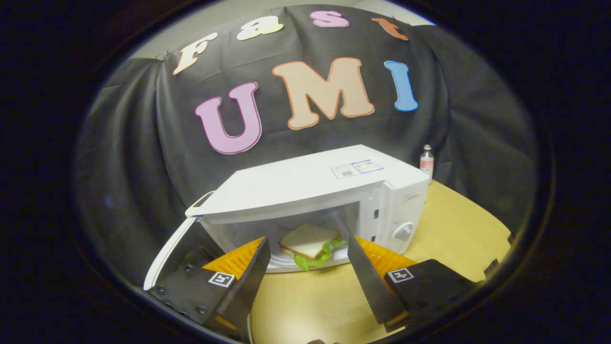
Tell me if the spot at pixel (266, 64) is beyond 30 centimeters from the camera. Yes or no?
yes
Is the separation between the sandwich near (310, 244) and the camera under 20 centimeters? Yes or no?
no
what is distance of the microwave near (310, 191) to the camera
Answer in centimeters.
Depth: 21.4 centimeters.
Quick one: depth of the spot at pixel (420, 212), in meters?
It's roughly 0.215 meters from the lens.
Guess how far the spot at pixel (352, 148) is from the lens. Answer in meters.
It's roughly 0.427 meters from the lens.
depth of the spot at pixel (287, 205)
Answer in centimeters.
Roughly 20.0 centimeters from the viewpoint.
